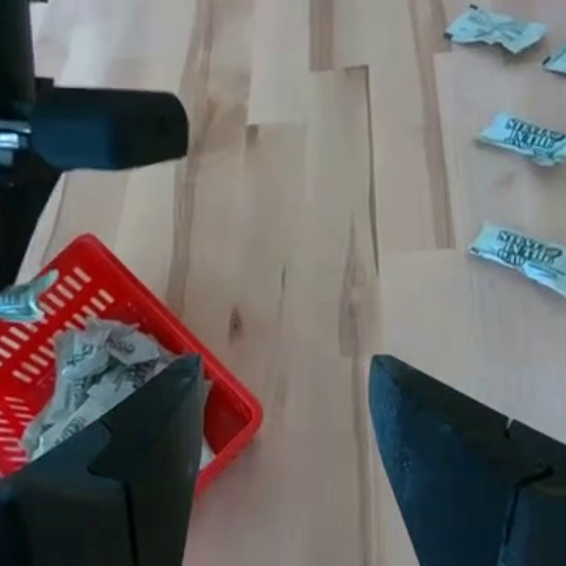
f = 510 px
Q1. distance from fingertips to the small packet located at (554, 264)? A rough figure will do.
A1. 21cm

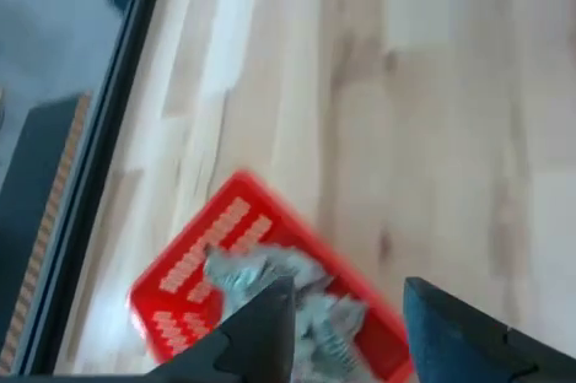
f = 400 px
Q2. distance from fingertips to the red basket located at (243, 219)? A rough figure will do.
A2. 16cm

